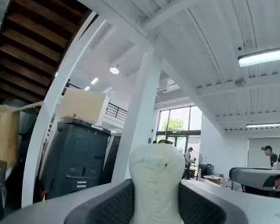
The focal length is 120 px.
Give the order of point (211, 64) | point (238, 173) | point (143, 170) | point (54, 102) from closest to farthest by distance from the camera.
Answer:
1. point (143, 170)
2. point (238, 173)
3. point (54, 102)
4. point (211, 64)

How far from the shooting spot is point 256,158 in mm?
3323

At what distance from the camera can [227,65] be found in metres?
1.775

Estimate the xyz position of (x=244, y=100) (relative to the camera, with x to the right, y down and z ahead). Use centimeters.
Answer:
(274.4, -37.3, 244.3)

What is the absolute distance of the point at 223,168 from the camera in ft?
13.455

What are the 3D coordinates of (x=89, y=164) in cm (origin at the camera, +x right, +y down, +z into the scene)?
(-52.3, 51.8, 108.9)

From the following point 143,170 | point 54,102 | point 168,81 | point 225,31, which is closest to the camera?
point 143,170

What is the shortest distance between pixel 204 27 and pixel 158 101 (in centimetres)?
594.2

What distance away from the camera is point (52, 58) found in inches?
62.35

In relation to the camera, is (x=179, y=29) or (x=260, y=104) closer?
(x=179, y=29)

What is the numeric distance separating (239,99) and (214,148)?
3.213m

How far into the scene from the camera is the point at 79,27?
1.477 metres

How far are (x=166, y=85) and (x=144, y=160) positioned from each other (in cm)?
638.8

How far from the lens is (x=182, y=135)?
6.362 meters

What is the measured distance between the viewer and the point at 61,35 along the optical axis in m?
1.513

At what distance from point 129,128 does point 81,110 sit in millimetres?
1491

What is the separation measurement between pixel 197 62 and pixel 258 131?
465.8 cm

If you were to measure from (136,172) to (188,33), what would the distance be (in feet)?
6.634

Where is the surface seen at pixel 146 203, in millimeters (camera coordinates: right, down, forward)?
(3, 76, 82)

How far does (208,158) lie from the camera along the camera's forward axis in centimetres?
475.4

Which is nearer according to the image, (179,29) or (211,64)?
(179,29)

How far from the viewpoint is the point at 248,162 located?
3.541 meters

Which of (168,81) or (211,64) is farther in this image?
(168,81)
